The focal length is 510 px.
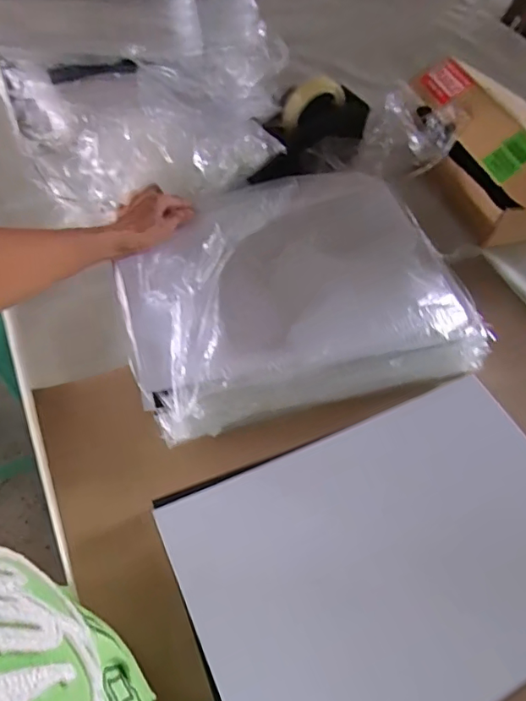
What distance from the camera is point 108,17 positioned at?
0.634 m

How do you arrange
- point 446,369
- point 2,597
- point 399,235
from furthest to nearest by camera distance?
point 399,235 → point 446,369 → point 2,597

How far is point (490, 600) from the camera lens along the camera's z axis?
1.483ft

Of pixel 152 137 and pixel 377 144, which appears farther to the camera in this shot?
pixel 377 144

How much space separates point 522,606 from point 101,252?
510 mm

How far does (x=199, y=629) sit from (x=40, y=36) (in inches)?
28.44

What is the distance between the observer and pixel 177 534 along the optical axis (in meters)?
0.462

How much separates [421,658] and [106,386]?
0.400 metres

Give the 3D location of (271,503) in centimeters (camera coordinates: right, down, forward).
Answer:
(0.8, 14.9, 49.2)

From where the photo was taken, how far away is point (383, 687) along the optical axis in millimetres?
417

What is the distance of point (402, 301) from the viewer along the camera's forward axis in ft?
1.871

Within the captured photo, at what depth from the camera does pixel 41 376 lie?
0.550 metres

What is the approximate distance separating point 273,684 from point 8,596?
30.4 centimetres

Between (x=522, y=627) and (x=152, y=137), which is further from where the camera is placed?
(x=152, y=137)

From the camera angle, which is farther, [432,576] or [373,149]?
[373,149]

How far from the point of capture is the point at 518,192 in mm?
848

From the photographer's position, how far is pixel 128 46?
63.6cm

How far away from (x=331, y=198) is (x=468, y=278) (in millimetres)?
236

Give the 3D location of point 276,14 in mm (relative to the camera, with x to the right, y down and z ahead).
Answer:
(32, -815, 1230)

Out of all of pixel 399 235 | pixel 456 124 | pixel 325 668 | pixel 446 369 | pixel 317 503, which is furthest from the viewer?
pixel 456 124

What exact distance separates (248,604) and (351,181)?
54.3cm

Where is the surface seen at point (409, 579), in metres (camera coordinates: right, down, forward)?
(0.135, 0.212, 0.468)

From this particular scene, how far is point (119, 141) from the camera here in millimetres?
658
